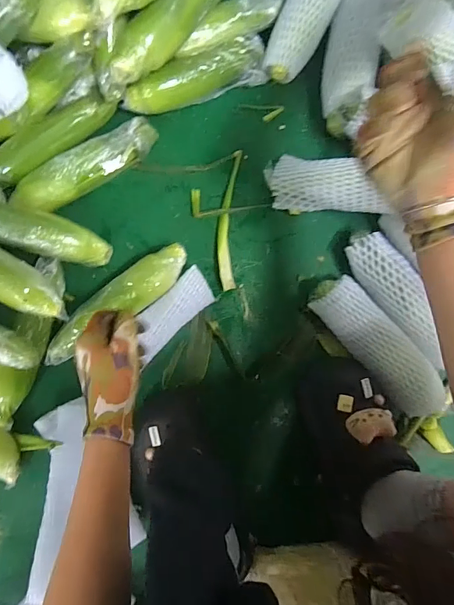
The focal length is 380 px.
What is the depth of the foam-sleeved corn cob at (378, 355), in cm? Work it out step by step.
Opposite edges: (324, 282), (440, 415)
Physical span ≈ 24.5 cm
Span in the image = √((440 − 324)² + (415 − 282)²) = 176 px
Distance from the camera = focal length × physical span ÷ span in the image = 380 × 24.5 ÷ 176 = 52.9 cm
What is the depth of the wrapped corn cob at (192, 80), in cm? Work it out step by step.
Opposite edges: (122, 101), (262, 57)
Physical span ≈ 21.4 cm
Span in the image = √((262 − 122)² + (101 − 57)²) = 147 px
Distance from the camera = focal length × physical span ÷ span in the image = 380 × 21.4 ÷ 147 = 55.3 cm
